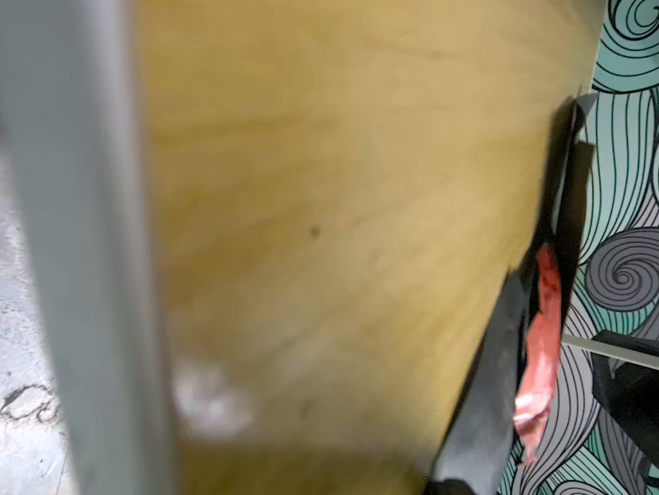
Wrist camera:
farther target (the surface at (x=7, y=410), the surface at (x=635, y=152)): The surface at (x=635, y=152)
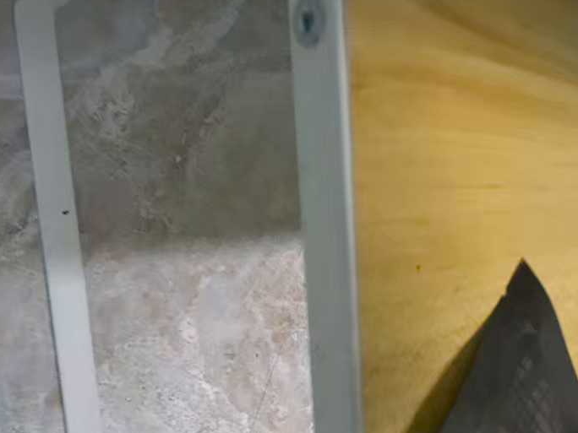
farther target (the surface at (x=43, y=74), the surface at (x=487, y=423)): The surface at (x=43, y=74)
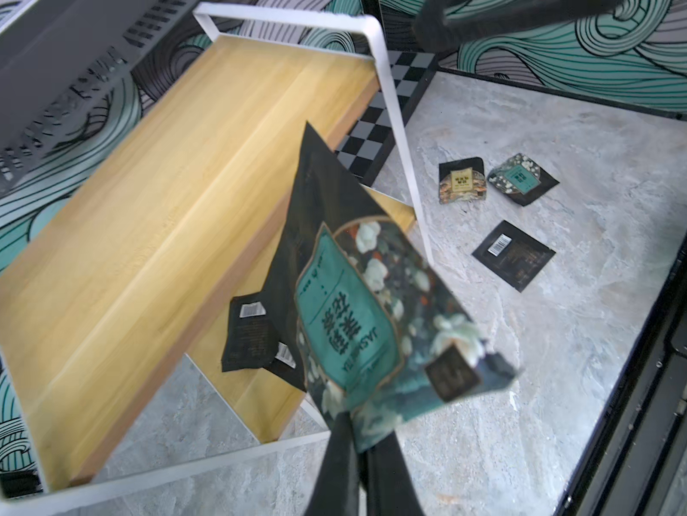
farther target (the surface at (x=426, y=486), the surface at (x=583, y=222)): The surface at (x=583, y=222)
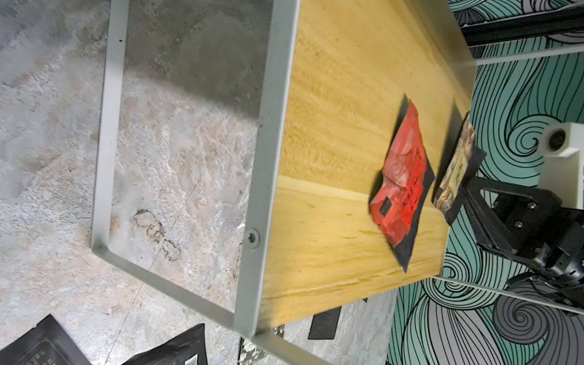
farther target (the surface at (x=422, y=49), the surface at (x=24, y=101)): The surface at (x=422, y=49)
